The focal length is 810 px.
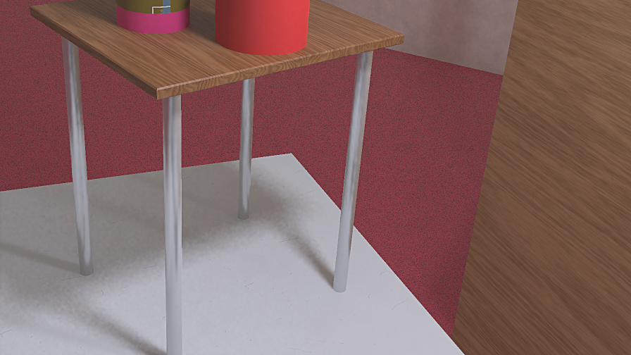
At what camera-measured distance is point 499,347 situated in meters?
1.17

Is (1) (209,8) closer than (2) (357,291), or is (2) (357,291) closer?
(1) (209,8)

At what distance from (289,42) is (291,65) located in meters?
0.02

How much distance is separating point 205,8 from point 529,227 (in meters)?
0.59

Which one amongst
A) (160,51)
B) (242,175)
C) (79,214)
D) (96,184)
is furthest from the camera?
(96,184)

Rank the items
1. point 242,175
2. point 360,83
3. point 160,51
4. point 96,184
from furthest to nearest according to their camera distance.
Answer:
1. point 96,184
2. point 242,175
3. point 360,83
4. point 160,51

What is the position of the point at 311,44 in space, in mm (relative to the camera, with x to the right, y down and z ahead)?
(-3, -97, 594)

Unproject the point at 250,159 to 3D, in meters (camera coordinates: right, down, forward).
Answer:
(-0.065, -0.018, 0.811)

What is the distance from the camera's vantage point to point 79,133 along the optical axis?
2.199 ft

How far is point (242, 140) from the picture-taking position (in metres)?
0.80

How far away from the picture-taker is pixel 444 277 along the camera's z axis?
2151 millimetres

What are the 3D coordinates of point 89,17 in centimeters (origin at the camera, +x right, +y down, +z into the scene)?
(-17.0, -12.1, 61.1)

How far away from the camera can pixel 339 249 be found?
2.370ft

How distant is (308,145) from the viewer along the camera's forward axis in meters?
2.78

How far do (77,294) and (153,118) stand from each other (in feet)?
7.28

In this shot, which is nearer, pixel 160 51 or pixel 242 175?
pixel 160 51

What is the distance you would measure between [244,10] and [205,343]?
0.916 feet

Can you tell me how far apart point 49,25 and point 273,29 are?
17.5 cm

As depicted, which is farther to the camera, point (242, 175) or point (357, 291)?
point (242, 175)

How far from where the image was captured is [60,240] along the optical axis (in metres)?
0.78

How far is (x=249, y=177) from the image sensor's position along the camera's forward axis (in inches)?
32.30

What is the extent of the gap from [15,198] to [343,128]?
2130 millimetres

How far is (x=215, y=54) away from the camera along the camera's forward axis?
1.842 feet
